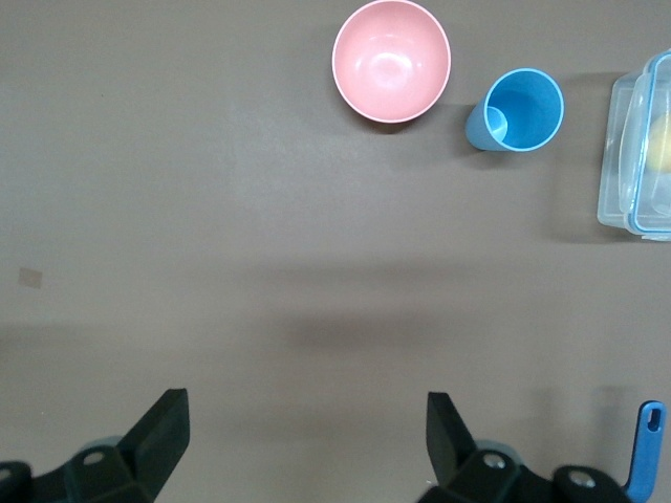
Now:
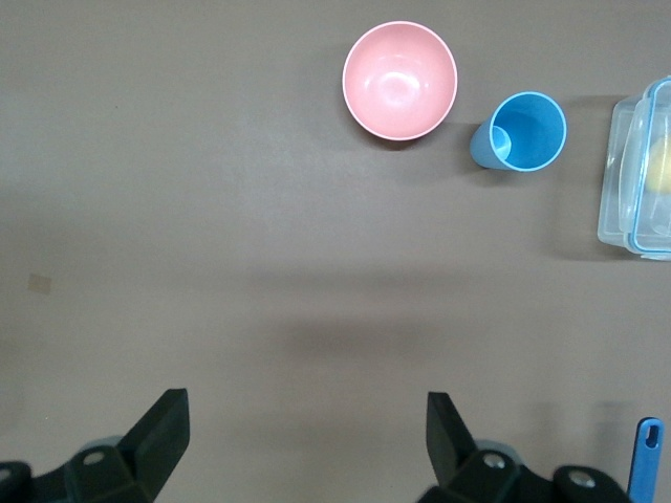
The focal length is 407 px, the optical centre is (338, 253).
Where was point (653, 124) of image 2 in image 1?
[654, 100]
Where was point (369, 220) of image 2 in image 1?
[363, 206]
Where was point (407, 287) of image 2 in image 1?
[403, 274]
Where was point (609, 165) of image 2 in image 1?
[609, 144]
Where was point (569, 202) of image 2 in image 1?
[568, 184]
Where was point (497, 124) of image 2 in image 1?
[492, 104]
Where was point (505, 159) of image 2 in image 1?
[502, 140]
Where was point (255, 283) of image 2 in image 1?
[248, 273]
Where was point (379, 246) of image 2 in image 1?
[373, 233]
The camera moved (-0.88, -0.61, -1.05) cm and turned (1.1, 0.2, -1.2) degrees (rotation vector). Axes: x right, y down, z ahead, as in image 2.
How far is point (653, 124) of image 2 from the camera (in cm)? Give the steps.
Match in image 1: (654, 100)
Lens distortion: small
With the camera's turn undone = (654, 100) rotated by (-1.1, -0.2, 1.2) degrees = (653, 116)
Disparity in y = 116 − 124 = -8 px, too small to triangulate
Estimated depth ≈ 48.0 cm
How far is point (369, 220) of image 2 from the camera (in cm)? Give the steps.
Match in image 1: (363, 206)
Lens distortion: small
With the camera's turn undone = (363, 206) rotated by (-1.1, -0.2, 1.2) degrees = (362, 214)
Disparity in x = 362 − 369 = -7 px, too small to triangulate
Estimated depth ≈ 54.3 cm
